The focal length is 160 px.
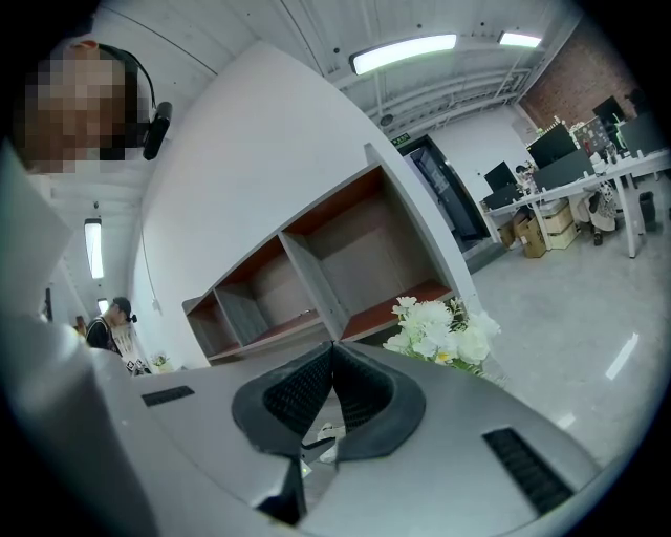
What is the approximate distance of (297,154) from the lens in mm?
447

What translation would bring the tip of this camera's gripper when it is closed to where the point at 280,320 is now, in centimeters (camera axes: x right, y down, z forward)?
(-18.3, 13.9, 40.9)

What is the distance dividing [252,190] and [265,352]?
619mm

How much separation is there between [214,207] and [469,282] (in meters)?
0.97

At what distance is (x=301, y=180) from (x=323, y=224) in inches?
6.44

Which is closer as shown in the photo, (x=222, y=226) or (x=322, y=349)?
(x=322, y=349)

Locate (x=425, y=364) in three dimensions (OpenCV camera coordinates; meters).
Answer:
(0.048, 0.053, 0.070)

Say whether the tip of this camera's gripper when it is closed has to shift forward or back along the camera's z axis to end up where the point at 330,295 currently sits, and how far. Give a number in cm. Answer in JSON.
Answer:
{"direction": "forward", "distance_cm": 29.0}

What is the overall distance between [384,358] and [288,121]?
2.318ft

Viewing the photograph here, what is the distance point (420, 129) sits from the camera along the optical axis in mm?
2262

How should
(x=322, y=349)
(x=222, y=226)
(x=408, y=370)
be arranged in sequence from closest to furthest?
1. (x=408, y=370)
2. (x=322, y=349)
3. (x=222, y=226)

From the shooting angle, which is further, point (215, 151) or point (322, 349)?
point (215, 151)

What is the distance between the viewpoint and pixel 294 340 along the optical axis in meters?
0.50

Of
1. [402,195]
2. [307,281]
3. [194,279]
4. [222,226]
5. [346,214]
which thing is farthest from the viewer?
[194,279]

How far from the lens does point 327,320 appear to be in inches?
12.65

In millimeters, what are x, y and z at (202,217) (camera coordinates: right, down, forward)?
(-634, -226, 611)

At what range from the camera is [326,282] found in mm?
415

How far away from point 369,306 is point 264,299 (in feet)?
1.18

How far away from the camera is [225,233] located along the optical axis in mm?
564

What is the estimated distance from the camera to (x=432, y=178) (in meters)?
2.97

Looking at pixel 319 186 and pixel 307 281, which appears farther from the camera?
pixel 319 186

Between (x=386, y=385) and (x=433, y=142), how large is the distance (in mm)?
4033

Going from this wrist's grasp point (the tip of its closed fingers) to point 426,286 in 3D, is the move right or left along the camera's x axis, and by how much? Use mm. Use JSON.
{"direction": "right", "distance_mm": 218}

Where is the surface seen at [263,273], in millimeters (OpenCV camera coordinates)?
(-247, 29, 518)

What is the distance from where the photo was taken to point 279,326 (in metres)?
0.48

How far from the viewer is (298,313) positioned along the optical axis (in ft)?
1.61

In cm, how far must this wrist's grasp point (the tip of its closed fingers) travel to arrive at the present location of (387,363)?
4.7
